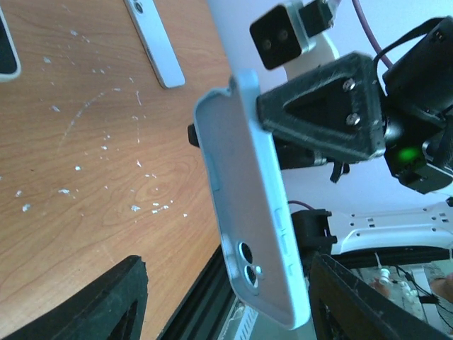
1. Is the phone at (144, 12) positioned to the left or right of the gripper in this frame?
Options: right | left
left
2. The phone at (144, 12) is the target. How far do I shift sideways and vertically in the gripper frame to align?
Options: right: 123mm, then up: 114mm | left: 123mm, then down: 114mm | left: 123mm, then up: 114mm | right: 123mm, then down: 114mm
left: 123mm, then up: 114mm
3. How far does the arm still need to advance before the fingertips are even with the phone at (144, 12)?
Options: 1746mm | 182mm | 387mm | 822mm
387mm
